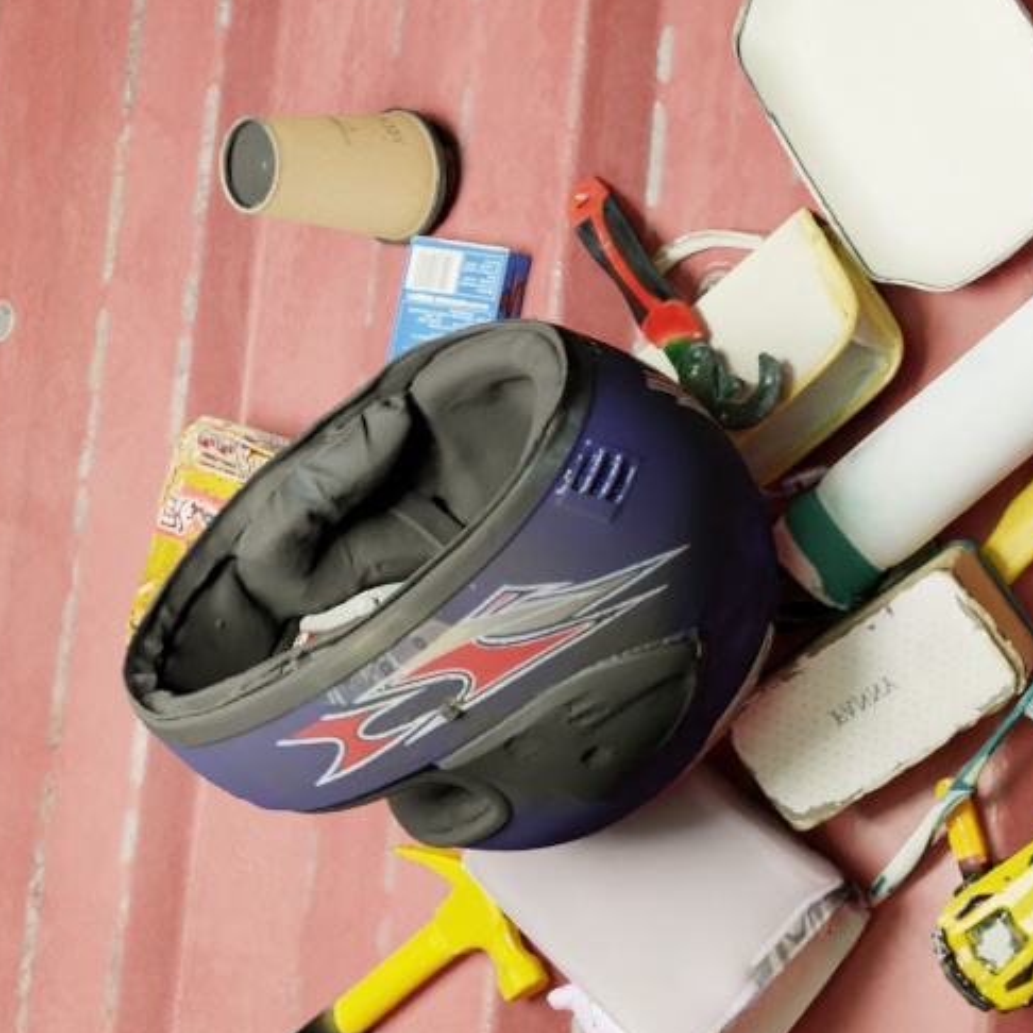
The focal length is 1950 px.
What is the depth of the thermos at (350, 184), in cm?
128.3
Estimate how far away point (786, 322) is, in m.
1.130
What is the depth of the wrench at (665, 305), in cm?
116.7
